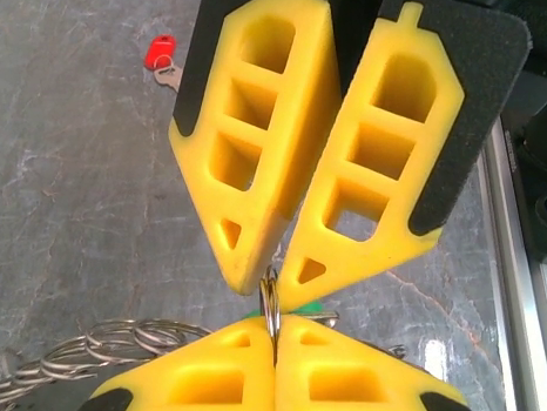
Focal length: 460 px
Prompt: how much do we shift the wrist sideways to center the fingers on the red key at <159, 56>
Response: Maybe 10.4 cm left.

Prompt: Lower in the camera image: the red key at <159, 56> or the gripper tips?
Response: In the camera image, the gripper tips appear lower than the red key at <159, 56>.

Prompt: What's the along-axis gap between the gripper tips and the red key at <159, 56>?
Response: It's 34.1 cm.

